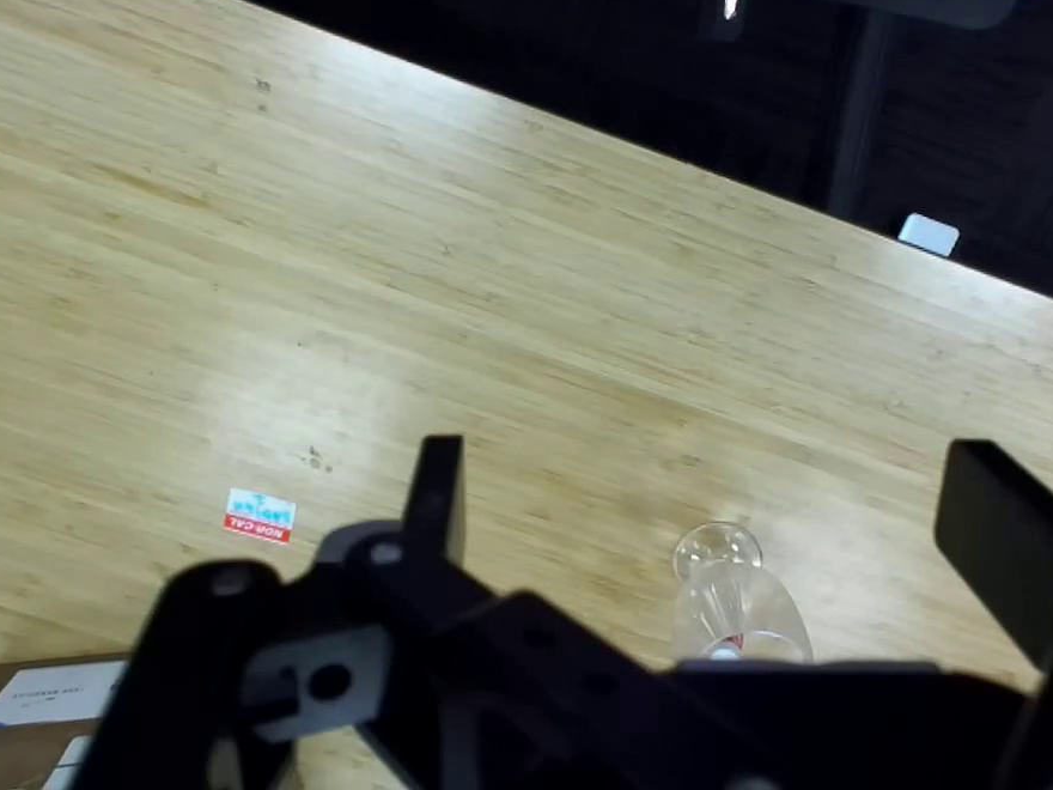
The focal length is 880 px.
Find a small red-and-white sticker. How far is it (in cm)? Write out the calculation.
Pixel: (259, 516)
Endpoints: (226, 508), (292, 523)
Size in pixels = sqrt((292 - 226)^2 + (523 - 508)^2) = 68 px
Real size ≈ 5.1 cm
Depth = focal length * real size / size in pixels = 880 * 5.1 / 68 = 66.0 cm
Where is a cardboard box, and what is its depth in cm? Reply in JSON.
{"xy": [8, 740], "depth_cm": 62.2}
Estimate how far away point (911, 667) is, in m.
0.099
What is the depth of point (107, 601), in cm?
70.7
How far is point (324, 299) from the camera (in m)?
0.606
